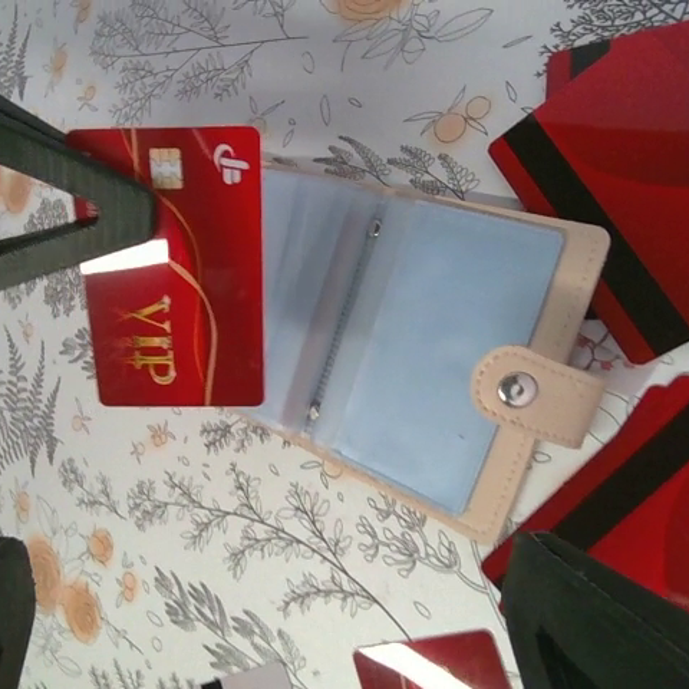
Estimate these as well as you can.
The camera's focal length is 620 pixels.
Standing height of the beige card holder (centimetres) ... 3.7
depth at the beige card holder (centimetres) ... 16.5
